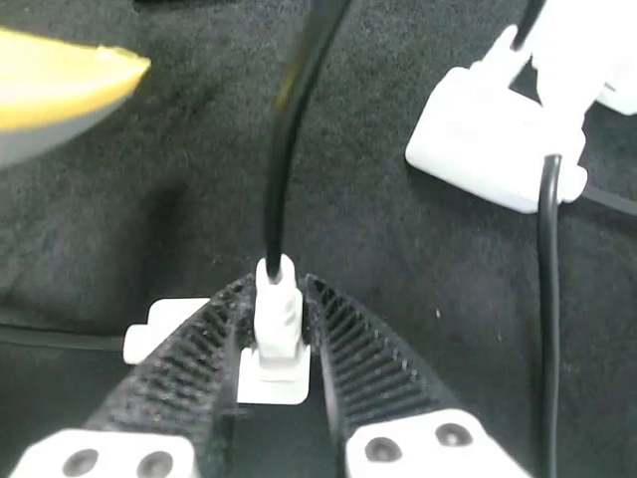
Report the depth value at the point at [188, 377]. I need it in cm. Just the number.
8.9
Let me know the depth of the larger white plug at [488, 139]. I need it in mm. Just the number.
136
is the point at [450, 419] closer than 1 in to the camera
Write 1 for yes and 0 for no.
0
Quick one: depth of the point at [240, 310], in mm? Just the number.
114
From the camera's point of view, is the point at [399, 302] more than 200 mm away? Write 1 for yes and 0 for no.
0
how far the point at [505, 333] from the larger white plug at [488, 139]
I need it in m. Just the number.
0.065
